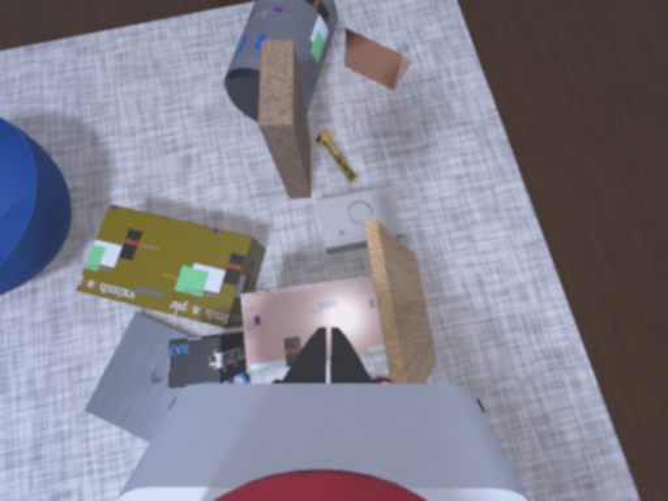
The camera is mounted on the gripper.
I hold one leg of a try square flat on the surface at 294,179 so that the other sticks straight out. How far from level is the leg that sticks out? 0°.
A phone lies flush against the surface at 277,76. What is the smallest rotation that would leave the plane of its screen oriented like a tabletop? 0°.
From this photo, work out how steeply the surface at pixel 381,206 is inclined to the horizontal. 0°.
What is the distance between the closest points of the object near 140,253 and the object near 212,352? 0.4 centimetres.
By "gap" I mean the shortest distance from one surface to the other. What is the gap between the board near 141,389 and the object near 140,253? 0.9 centimetres.
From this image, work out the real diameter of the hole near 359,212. 2.1 centimetres.
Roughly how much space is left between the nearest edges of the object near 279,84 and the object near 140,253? 5.2 centimetres.
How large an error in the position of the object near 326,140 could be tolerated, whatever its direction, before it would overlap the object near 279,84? 0.5 centimetres.
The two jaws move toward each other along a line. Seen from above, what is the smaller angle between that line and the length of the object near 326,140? 58°.
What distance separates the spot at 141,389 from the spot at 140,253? 11.2 centimetres.
